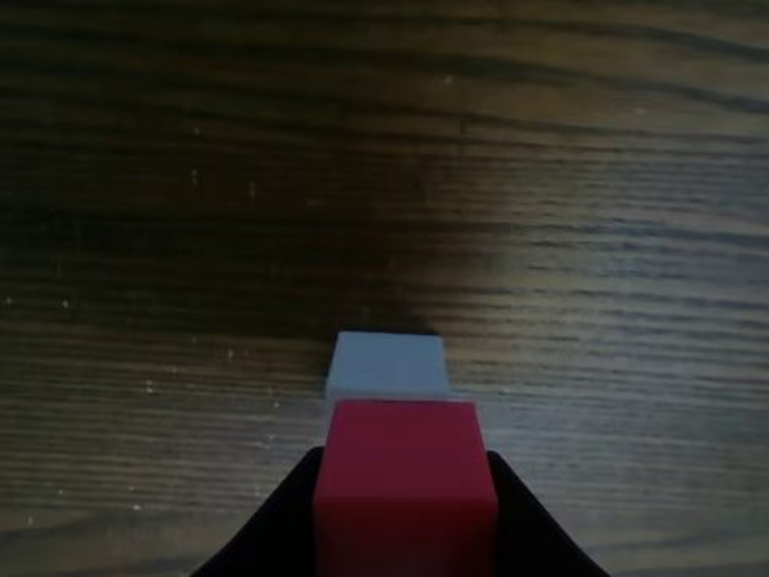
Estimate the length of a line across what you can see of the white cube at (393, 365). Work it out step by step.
Actual size ~ 2.6 cm
Opposite edges: (329, 369), (446, 362)
Size in the image = sqrt((446 - 329)**2 + (369 - 362)**2) = 117 px
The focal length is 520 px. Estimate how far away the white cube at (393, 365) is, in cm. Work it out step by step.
Depth = focal length * actual size / size in the image = 520 * 2.6 / 117 = 11.6 cm
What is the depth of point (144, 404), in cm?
13.8
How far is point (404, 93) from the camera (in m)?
0.111
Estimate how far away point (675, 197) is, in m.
0.119
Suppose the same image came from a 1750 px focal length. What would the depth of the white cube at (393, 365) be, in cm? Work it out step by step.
Depth = focal length * actual size / size in the image = 1750 * 2.6 / 117 = 38.9 cm
